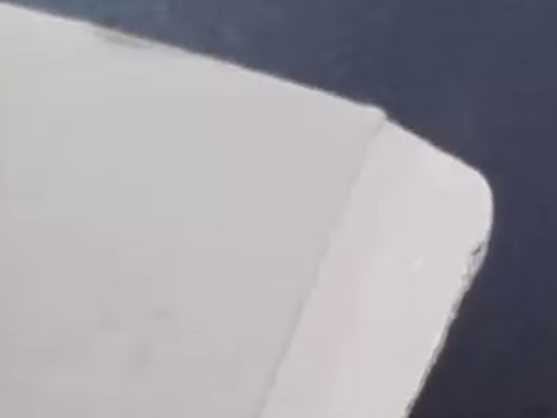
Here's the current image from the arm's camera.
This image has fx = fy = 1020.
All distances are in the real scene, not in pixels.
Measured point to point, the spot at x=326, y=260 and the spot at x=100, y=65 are 4 inches apart.
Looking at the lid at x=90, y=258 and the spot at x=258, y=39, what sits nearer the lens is the lid at x=90, y=258.
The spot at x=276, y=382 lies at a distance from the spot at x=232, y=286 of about 1 inch.
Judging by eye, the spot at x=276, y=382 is 10 inches from the camera.
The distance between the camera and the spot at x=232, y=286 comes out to 10 inches.
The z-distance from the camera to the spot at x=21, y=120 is 12 inches.
